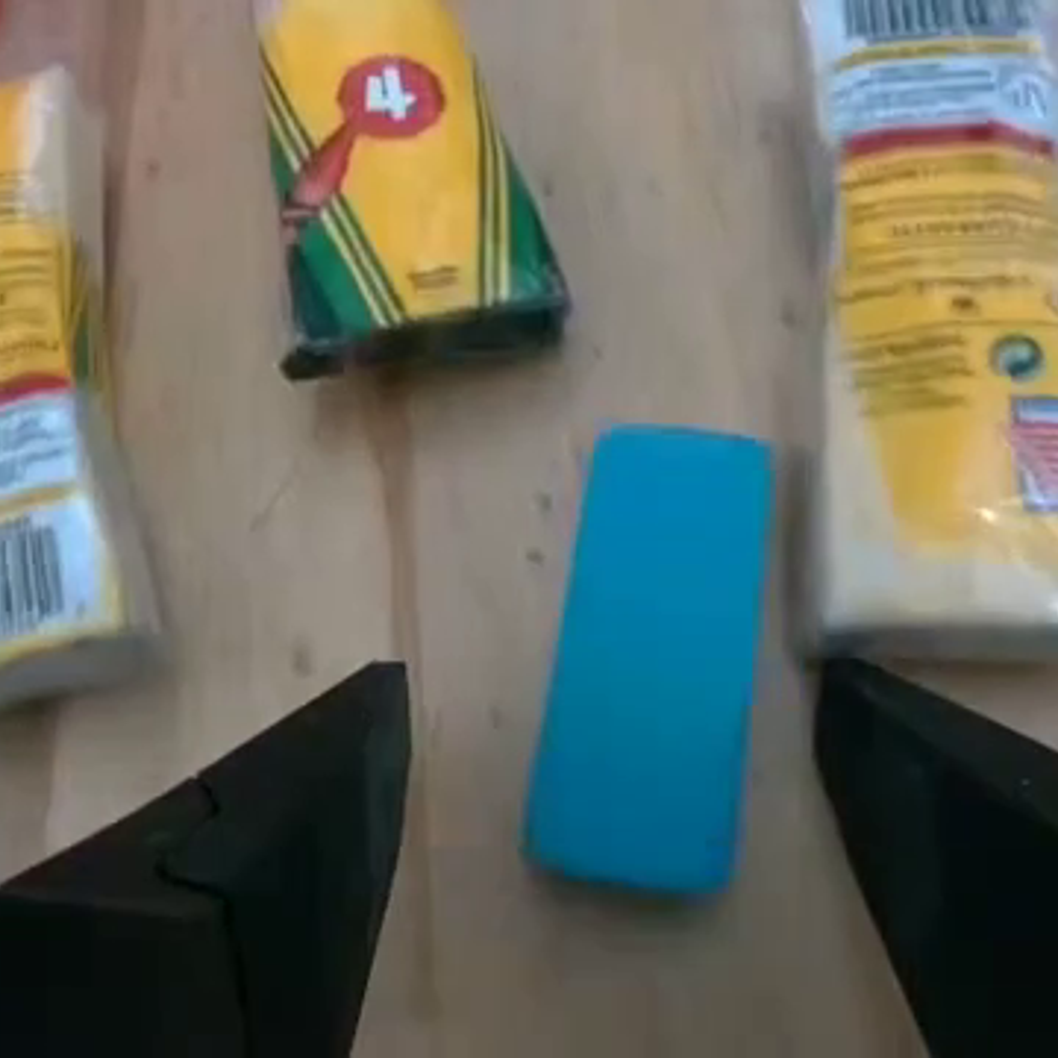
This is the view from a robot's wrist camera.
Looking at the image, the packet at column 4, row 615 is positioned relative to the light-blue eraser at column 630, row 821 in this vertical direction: up.
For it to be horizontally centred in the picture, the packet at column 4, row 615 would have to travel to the right.
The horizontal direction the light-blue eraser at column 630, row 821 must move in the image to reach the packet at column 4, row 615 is left.
